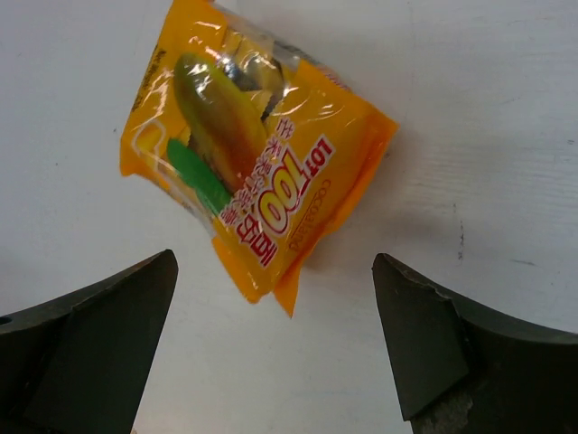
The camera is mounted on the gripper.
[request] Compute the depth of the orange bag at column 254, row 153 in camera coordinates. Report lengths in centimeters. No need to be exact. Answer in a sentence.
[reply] Seen from the camera, the orange bag at column 254, row 153 lies at a depth of 19 centimeters.
